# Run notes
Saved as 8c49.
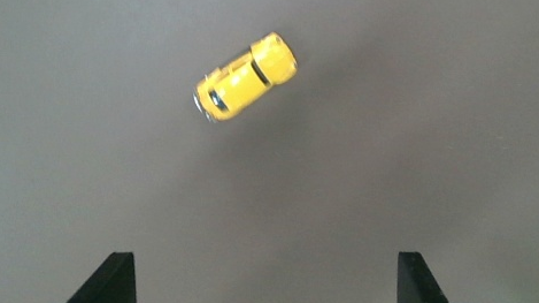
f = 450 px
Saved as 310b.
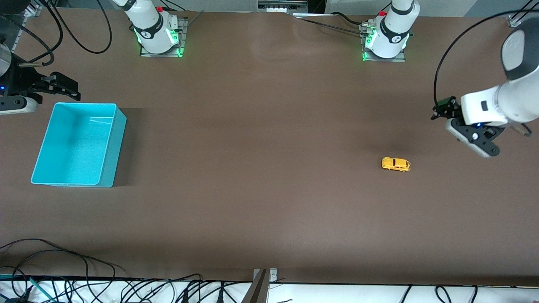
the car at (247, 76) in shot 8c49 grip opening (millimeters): 48
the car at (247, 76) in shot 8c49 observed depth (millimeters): 442
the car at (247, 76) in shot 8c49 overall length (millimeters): 111
